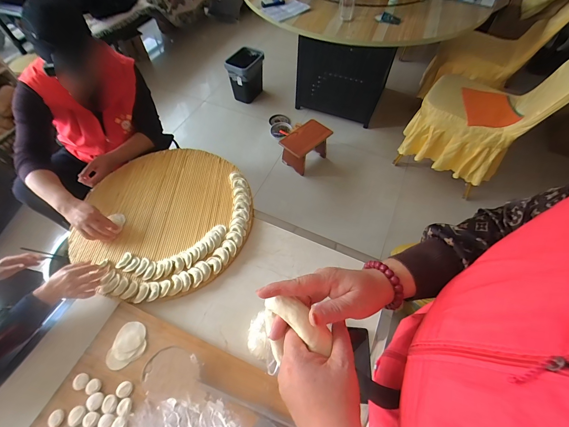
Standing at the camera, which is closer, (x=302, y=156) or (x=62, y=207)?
(x=62, y=207)

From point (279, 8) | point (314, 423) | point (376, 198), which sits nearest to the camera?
point (314, 423)

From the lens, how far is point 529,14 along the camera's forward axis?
145.4 centimetres

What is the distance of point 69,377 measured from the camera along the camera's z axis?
658 millimetres

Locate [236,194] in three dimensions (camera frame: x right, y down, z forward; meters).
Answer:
(-0.165, -0.067, 0.938)

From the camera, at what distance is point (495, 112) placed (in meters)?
1.34

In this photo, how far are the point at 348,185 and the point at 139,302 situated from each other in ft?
4.34

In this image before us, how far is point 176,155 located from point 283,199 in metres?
0.77

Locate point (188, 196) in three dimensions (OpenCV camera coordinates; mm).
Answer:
(-335, -61, 959)

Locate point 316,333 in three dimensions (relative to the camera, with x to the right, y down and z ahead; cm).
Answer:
(3.4, 13.0, 29.6)

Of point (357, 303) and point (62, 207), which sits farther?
point (62, 207)

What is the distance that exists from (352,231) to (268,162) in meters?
0.71

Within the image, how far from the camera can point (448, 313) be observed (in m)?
0.25

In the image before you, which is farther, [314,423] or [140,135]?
[140,135]

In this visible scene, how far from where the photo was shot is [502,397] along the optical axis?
17.5cm

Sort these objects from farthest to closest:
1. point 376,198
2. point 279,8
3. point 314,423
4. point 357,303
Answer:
point 376,198 > point 279,8 > point 357,303 > point 314,423

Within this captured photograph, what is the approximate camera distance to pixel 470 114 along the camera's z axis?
4.458 ft

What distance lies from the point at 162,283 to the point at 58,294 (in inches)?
9.50

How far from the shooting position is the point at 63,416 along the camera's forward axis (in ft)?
2.01

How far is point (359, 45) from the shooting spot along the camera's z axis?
1235 mm

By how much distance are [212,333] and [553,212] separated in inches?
28.50

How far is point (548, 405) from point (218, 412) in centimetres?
65.8

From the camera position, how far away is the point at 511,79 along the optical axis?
1965 mm
